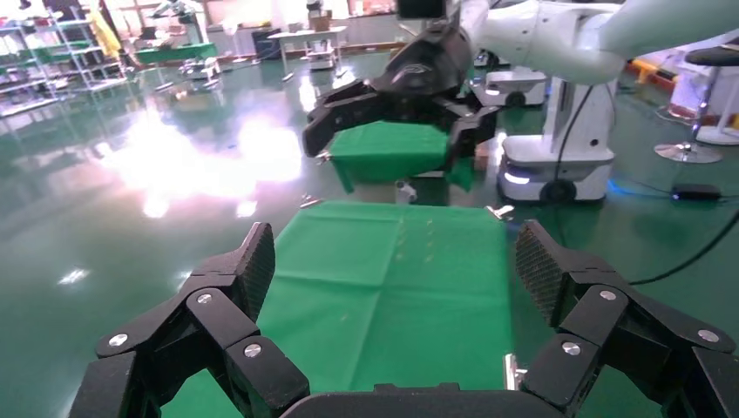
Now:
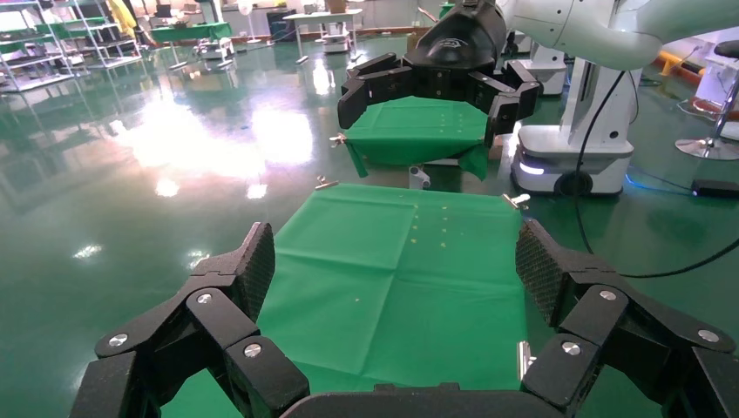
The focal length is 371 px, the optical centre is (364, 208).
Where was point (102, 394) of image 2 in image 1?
on the gripper
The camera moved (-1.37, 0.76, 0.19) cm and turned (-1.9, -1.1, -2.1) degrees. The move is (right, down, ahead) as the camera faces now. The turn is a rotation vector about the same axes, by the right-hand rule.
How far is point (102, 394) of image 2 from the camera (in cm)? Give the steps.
Match in image 1: it moves with the camera, so can't triangulate
Depth ≈ 7.8 cm
